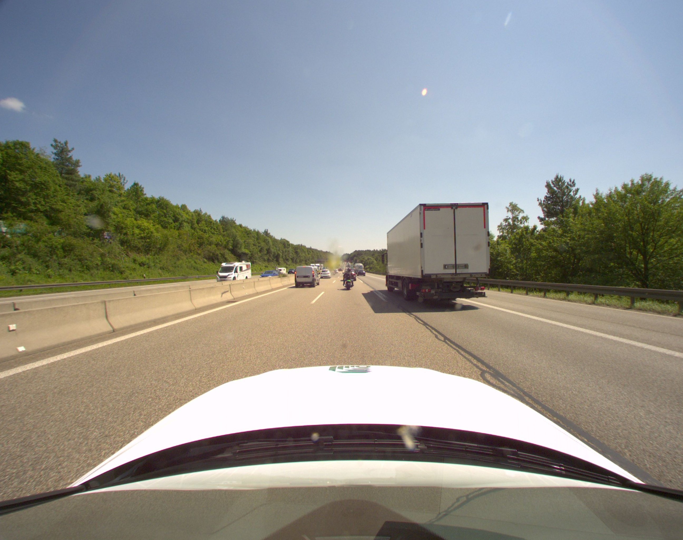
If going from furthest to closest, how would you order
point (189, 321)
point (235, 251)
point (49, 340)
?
point (235, 251)
point (189, 321)
point (49, 340)

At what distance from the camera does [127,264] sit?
39260mm

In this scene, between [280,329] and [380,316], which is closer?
[280,329]

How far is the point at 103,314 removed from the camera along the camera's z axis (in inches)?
254

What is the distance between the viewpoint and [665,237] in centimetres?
1390

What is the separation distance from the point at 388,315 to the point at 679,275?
55.6 ft

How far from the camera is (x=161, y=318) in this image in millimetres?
8179

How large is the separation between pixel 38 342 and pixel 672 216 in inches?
1005

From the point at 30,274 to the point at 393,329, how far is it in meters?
37.4

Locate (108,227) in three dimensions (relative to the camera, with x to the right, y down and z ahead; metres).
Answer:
(-34.35, -5.86, 36.87)

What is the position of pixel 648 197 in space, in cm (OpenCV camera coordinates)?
(1654, -385, 1397)

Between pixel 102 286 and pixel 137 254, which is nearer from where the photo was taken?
pixel 102 286

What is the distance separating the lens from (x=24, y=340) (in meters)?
4.85

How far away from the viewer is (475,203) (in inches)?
358

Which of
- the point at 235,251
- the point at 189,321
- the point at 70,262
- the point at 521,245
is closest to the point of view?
the point at 189,321

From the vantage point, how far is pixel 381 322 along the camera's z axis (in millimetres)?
7389

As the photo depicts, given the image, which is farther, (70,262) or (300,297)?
(70,262)

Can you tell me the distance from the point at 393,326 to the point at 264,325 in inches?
141

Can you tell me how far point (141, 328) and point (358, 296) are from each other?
9.80 metres

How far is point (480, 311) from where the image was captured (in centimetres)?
898

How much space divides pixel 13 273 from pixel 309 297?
31.3 meters

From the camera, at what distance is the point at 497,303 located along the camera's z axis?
34.8 ft

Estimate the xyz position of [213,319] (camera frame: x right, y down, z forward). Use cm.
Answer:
(-432, 164, 832)
